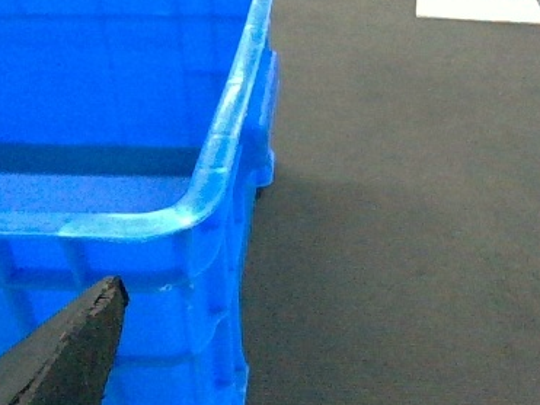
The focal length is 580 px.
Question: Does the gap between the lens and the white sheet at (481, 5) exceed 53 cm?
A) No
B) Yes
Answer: B

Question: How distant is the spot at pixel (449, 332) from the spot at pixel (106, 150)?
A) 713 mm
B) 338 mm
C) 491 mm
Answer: B

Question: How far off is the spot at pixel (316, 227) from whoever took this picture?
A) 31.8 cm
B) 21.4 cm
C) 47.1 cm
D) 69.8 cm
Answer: C

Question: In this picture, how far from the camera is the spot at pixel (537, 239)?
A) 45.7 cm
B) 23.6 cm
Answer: A

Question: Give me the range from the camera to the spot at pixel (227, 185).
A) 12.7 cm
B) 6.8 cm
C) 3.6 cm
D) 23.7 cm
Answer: D

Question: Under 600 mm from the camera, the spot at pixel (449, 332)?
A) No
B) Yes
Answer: B

